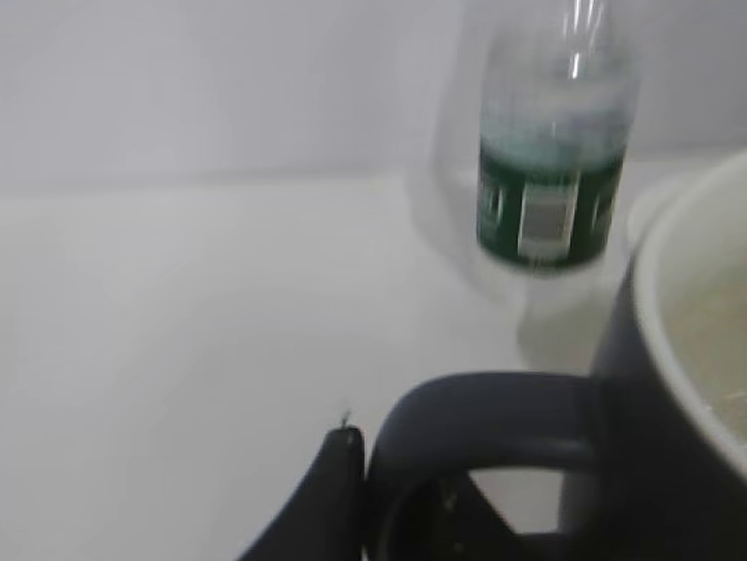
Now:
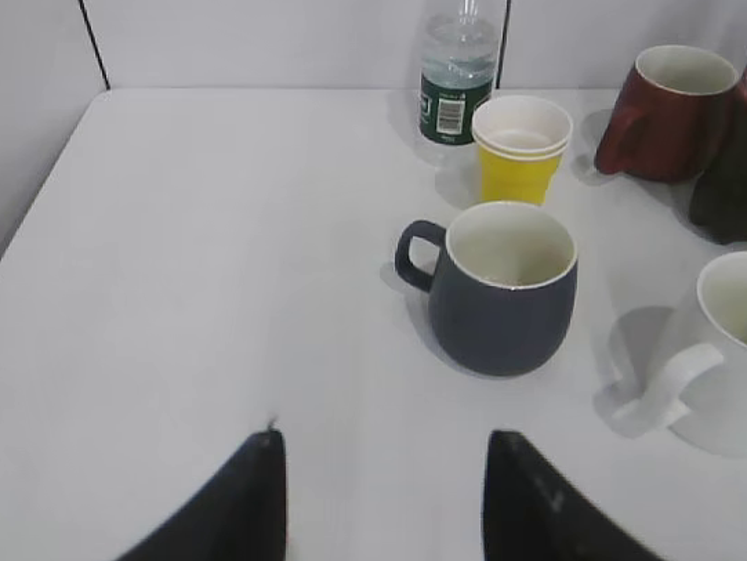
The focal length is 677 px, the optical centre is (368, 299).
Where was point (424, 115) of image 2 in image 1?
[489, 219]
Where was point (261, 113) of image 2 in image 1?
[198, 224]
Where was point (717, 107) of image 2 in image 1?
out of view
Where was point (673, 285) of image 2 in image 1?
out of view
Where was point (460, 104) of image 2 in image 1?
[569, 195]
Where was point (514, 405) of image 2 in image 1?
out of view
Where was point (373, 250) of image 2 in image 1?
hidden
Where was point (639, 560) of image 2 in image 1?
on the gripper
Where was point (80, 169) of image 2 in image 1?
out of view
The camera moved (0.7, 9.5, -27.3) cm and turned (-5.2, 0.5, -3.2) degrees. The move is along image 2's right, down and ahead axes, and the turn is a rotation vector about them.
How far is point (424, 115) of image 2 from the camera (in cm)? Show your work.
Same point in image 1: (489, 219)
Lens distortion: small
Without the rotation = (489, 219) rotated by (5.2, -0.5, 3.2) degrees = (491, 163)
Disparity in x = 491 - 424 = 67 px
Pixels from centre = 491 - 368 = 123 px
Depth = (focal length × move right - pixels from centre × move ahead) / disparity = (677 × 0.7 - 123 × (-27.3)) / 67 = (473.9 - (-3357.9)) / 67 = 3831.8 / 67 = 57.2 cm
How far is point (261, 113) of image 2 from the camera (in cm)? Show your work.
Same point in image 1: (198, 224)
Lens distortion: small
Without the rotation = (198, 224) rotated by (5.2, -0.5, 3.2) degrees = (195, 151)
Disparity in x = 195 - 261 = -66 px
Pixels from centre = 195 - 368 = -173 px
Depth = (focal length × move right - pixels from centre × move ahead) / disparity = (677 × 0.7 - (-173) × (-27.3)) / (-66) = (473.9 - 4722.9) / (-66) = -4249 / (-66) = 64.4 cm
